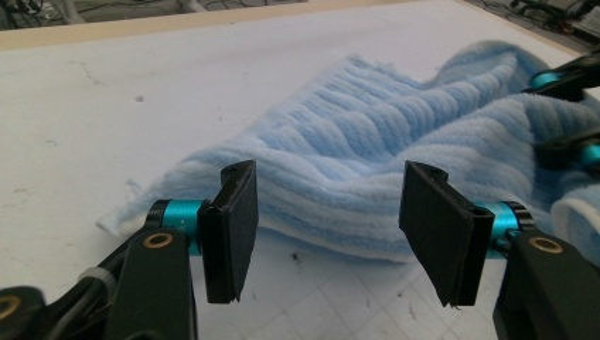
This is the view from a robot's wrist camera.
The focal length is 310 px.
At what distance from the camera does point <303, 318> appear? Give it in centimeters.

13.2 centimeters

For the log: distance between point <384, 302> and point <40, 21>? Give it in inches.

76.6 inches

